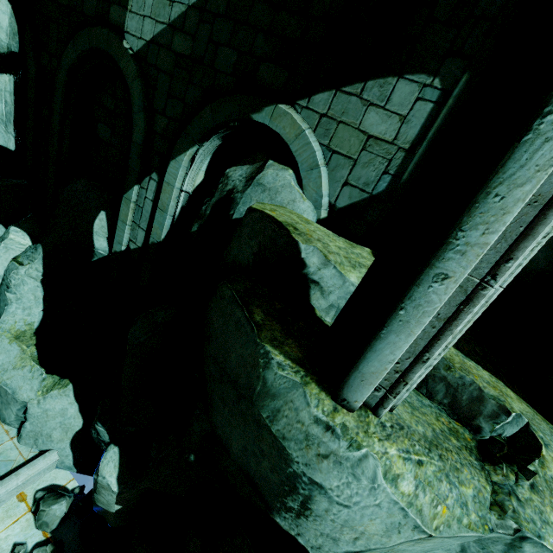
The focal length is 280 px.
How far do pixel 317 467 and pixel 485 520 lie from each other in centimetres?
108

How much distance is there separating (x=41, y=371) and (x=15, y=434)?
7.04ft

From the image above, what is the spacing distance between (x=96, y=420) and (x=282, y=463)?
7.12m

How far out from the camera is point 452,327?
1.62 meters

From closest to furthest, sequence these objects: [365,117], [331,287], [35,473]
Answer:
[331,287], [365,117], [35,473]

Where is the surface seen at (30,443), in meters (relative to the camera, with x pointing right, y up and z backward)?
(-7.10, -4.83, -7.98)

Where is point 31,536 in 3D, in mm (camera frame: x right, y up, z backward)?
(-6163, -6533, -6957)

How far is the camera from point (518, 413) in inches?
92.9

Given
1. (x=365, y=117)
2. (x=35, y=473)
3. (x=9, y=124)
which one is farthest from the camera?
(x=9, y=124)

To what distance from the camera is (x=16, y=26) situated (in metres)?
7.70

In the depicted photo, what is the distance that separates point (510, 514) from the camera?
5.71 feet

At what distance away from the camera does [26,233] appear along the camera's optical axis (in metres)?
9.02

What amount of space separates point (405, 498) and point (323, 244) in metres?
2.56

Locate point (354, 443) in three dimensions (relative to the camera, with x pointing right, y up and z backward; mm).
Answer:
(508, -1086, -1796)

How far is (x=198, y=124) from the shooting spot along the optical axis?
571 cm

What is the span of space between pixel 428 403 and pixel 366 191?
10.5ft

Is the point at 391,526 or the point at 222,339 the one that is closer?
the point at 391,526

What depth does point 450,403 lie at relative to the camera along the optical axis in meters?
2.62

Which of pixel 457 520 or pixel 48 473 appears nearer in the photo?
pixel 457 520

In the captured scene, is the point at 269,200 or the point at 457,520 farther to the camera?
the point at 269,200

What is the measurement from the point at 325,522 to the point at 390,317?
1.45 meters

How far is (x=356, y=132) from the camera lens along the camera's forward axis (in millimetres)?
4414

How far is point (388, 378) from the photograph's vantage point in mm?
1885
